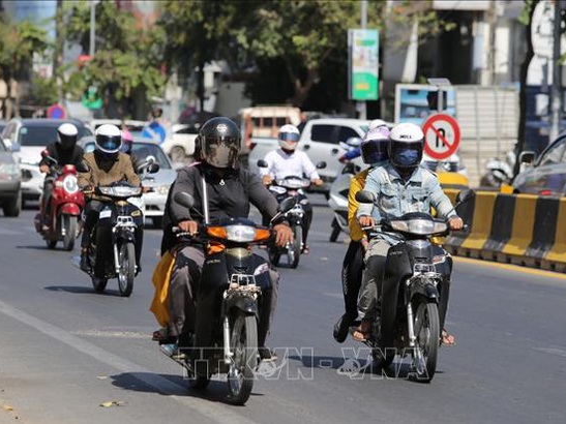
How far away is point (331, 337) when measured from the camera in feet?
42.6

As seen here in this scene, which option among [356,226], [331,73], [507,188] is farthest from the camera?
[331,73]

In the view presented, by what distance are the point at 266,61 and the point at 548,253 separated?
4550cm

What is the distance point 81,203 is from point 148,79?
48057 mm

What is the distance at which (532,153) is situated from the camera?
2057cm

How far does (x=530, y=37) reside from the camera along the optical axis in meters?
35.5

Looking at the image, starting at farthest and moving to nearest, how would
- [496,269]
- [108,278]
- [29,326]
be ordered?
[496,269] → [108,278] → [29,326]

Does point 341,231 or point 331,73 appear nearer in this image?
point 341,231

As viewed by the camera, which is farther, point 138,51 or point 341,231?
point 138,51

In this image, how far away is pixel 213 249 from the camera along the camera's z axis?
9.36 m

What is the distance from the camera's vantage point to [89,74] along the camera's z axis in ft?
230

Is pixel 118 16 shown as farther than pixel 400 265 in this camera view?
Yes

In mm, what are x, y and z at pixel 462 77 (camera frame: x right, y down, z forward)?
(6432, -4852, 59329)

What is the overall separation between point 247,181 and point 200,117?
5566cm

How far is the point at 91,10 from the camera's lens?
71.0 meters

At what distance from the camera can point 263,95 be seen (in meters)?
69.0

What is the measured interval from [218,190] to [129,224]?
6.75 meters

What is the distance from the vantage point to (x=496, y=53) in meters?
54.5

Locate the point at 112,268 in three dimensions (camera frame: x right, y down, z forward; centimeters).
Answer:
(-170, 56, 1648)

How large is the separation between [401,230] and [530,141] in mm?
37579

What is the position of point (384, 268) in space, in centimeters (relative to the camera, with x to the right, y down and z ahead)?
(66, 36, 1068)

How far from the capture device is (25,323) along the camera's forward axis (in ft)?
46.1

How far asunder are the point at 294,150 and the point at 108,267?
4.91 metres
